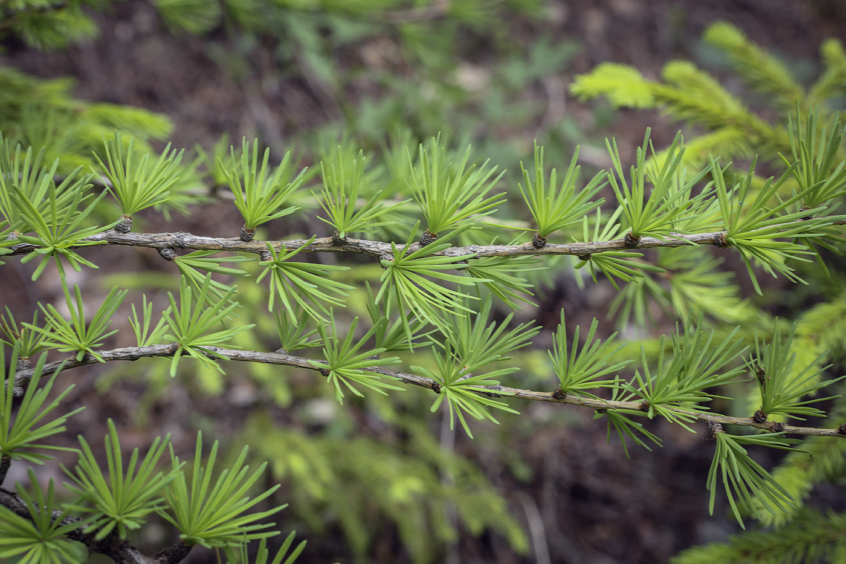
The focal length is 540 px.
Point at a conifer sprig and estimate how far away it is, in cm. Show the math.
Location: (767, 222)
Opposite edges: (710, 169), (809, 261)
Apparent size = sqrt((809 - 710)**2 + (261 - 169)**2) = 135 px
Physical size ~ 4.5 cm
Depth = focal length * physical size / apparent size = 540 * 4.5 / 135 = 18.0 cm
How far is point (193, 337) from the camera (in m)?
0.188
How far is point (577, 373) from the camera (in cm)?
19.8
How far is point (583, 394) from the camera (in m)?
0.200
